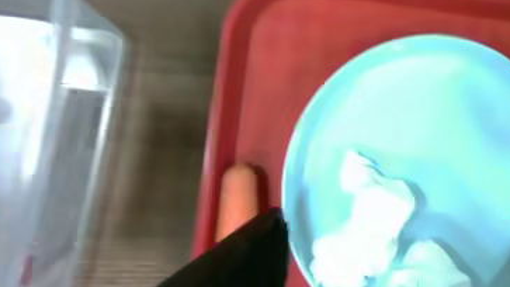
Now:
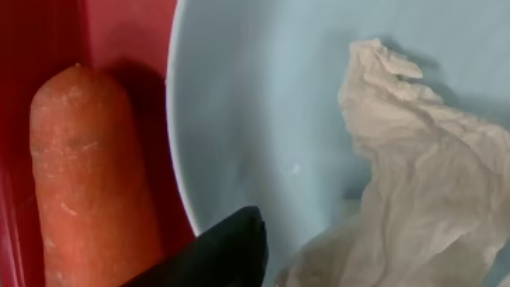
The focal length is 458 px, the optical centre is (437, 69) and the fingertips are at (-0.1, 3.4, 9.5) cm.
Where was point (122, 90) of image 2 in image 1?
[252, 174]
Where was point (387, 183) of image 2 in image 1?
[356, 201]
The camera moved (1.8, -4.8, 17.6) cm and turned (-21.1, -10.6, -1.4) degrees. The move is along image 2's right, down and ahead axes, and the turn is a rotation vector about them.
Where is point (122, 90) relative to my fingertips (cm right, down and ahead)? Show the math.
Match in image 1: (252, 174)
Lens distortion: small
Without the rotation = (252, 174) rotated by (21.1, 10.6, 1.4) degrees = (347, -2)
Disparity in x = 347 - 122 = 225 px
Pixels from centre = 347 - 437 = -90 px
Depth = (focal length * move right - pixels from centre * move ahead) / disparity = (458 * 1.8 - (-90) * 17.6) / 225 = (824.4 - (-1584)) / 225 = 2408.4 / 225 = 10.7 cm
Right of the camera = (x - centre x) * depth / focal length = (122 - 437) * 10.7 / 458 = -7.4 cm
Down from the camera = (y - centre y) * depth / focal length = (90 - 69) * 10.7 / 458 = 0.5 cm
From the fingertips = (right, down, depth) - fingertips = (-7.4, 0.5, 10.7) - (-0.1, 3.4, 9.5) = (-7.3, -2.9, 1.2) cm
Between the fingers? no
